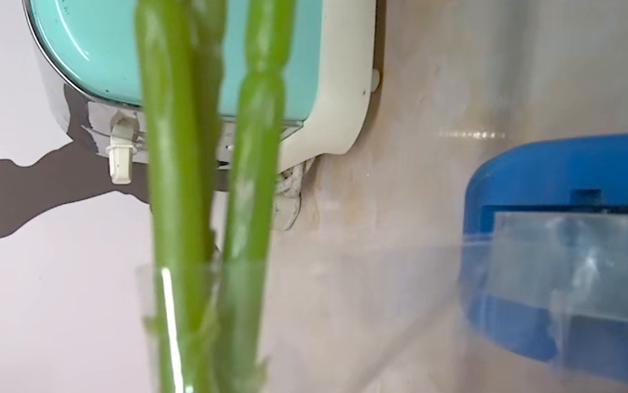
Between the spot at pixel <36, 198> and the spot at pixel <84, 148>, how far is it?
A. 6 centimeters
B. 9 centimeters
A
Distance of the spot at pixel <482, 42> relative to the spot at pixel <420, 34>?
A. 2 centimeters
B. 1 centimeter
C. 8 centimeters
D. 4 centimeters
D
the depth at the spot at pixel <427, 98>?
A. 58 centimeters
B. 27 centimeters
B
dist the spot at pixel <506, 235> to the spot at pixel <427, 98>?
A. 14 centimeters
B. 28 centimeters
C. 57 centimeters
D. 116 centimeters
A
Need depth of the spot at pixel <36, 198> from the camera.
A. 24 centimeters
B. 41 centimeters
C. 71 centimeters
B
